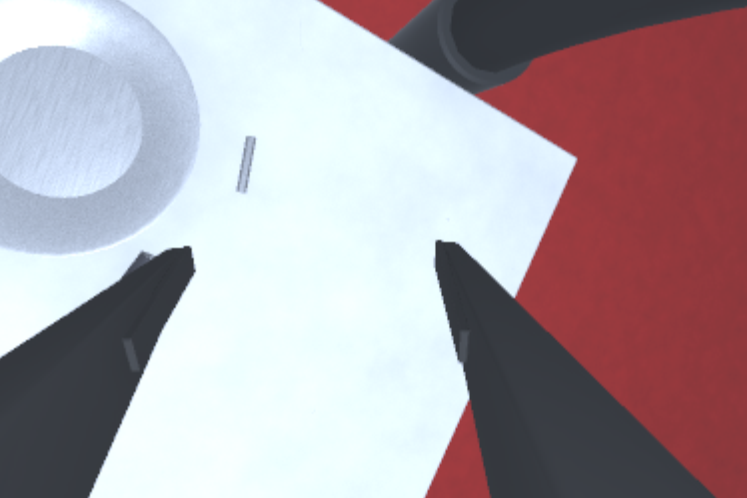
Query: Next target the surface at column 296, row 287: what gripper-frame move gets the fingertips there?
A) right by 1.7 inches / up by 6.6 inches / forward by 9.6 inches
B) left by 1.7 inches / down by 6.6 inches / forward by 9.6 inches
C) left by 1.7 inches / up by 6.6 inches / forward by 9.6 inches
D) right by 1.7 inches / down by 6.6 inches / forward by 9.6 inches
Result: B)
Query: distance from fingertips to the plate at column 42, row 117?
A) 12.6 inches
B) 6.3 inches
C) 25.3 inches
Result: A)
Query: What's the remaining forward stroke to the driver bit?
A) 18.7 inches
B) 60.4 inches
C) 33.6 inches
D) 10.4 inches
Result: D)
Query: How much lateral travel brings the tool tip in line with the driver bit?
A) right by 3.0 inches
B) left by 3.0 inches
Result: B)
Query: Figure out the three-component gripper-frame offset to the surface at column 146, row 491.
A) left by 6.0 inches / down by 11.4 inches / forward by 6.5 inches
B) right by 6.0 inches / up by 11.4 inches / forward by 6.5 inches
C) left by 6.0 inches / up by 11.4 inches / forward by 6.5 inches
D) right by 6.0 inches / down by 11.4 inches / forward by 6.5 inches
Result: A)
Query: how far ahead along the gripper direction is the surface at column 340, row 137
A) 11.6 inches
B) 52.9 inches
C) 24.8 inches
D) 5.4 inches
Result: A)
